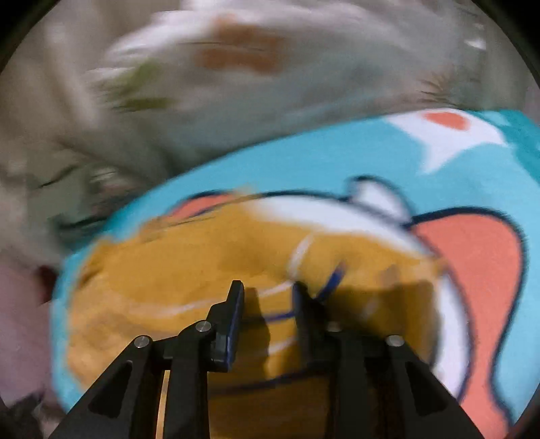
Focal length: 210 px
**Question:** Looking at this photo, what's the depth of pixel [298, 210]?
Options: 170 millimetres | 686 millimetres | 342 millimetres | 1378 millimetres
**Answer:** 170 millimetres

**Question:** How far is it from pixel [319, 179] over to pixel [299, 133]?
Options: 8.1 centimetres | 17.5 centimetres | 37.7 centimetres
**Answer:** 8.1 centimetres

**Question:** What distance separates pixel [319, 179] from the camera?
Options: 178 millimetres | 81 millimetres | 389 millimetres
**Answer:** 178 millimetres

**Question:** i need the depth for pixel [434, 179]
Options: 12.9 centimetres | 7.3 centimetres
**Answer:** 12.9 centimetres

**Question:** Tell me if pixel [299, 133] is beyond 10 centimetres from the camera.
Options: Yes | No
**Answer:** Yes

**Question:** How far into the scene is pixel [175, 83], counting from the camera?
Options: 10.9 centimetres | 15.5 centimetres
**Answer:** 15.5 centimetres

